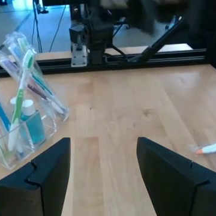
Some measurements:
**Is the target, the cup at <16, 130>, left or right of where the fingers are? Return JSON.**
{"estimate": "left"}

**What distance along the pointing axis separates the jaws from the cup at <16, 130>? [cm] Roughly is fine. Return JSON.**
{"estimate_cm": 20}

